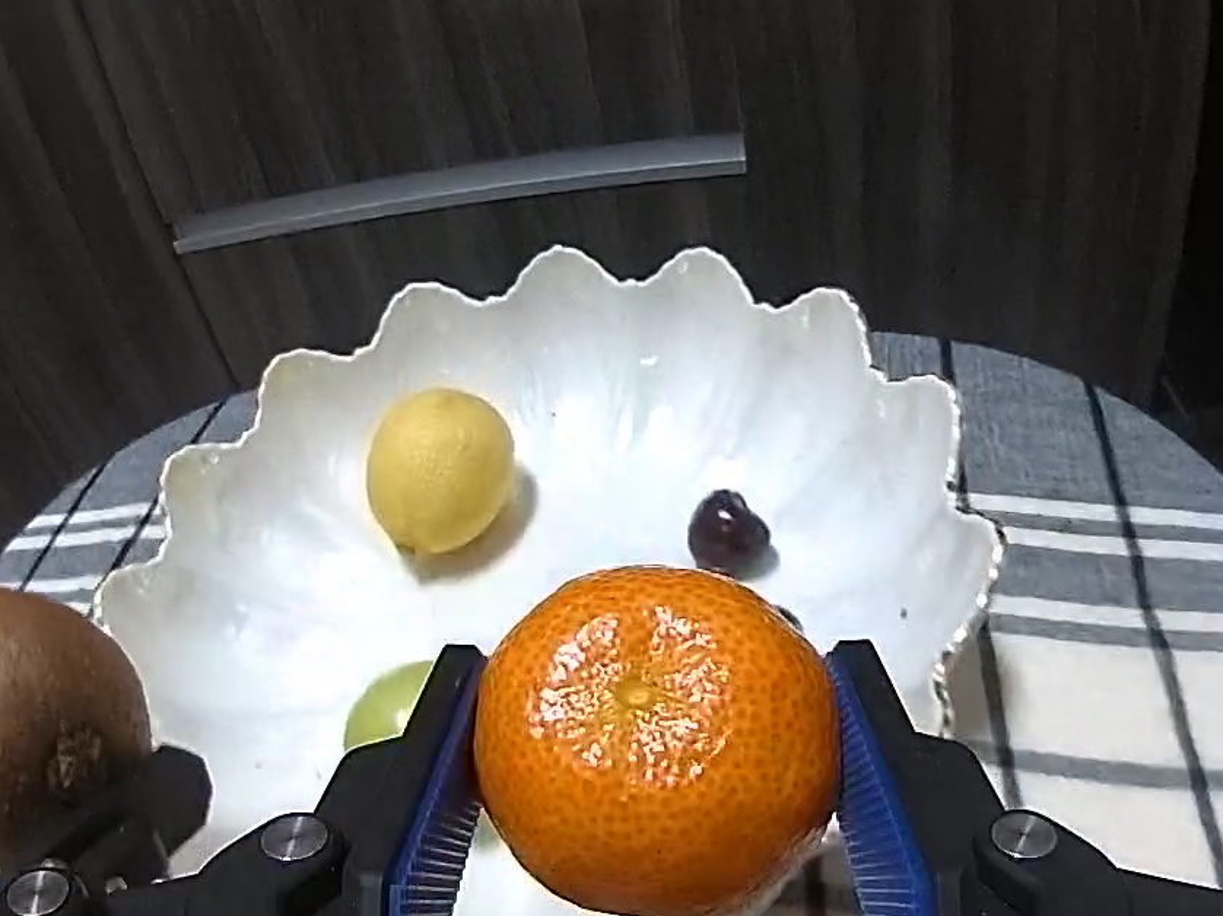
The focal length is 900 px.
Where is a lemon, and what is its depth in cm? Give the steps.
Position in the image: (441, 448)
Edges: (440, 388), (440, 553)
Apparent span = 553 - 388 = 165 px
Actual span ~ 5.9 cm
Depth = focal length * actual span / apparent span = 900 * 5.9 / 165 = 32.2 cm
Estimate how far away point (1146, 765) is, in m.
0.231
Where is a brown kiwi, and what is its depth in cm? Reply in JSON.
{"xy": [12, 712], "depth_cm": 12.0}
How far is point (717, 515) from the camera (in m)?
0.298
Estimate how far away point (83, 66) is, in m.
0.692
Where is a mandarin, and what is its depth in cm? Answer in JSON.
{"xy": [653, 738], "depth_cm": 9.5}
